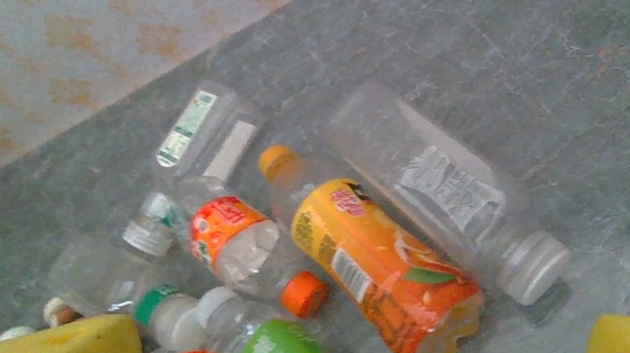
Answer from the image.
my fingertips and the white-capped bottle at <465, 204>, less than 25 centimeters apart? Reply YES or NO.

YES.

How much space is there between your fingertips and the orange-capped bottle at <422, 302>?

Approx. 15.8 centimeters.

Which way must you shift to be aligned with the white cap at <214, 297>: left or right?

Left.

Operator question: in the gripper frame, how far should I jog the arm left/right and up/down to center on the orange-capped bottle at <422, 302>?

Right 3.2 centimeters / down 10.1 centimeters.

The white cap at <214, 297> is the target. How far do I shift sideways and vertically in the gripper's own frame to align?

Left 10.8 centimeters / down 15.7 centimeters.

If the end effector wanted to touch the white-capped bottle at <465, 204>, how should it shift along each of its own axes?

Right 5.4 centimeters / down 4.8 centimeters / forward 13.4 centimeters.

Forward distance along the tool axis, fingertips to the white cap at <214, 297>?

Approx. 18.4 centimeters.

